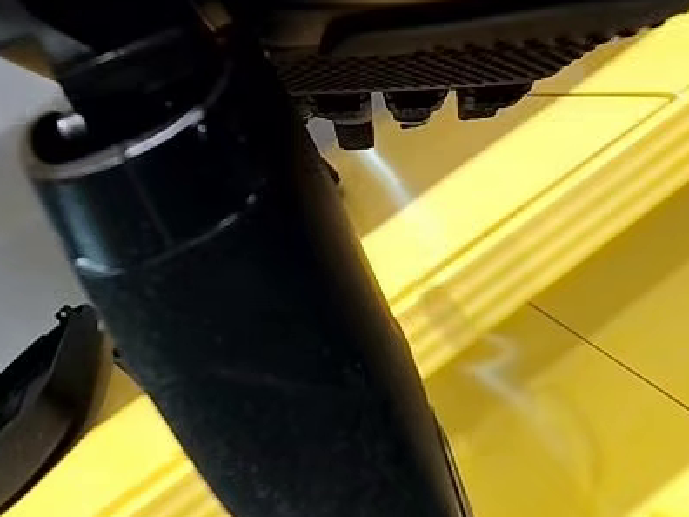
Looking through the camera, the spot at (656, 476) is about 49.0 centimetres away.
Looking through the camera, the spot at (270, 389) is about 6.4 centimetres away.
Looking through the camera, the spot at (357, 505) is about 7.4 centimetres away.
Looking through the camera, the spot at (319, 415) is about 6.6 centimetres away.
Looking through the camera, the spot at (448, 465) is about 8.1 centimetres away.
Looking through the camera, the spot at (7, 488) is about 37.0 centimetres away.
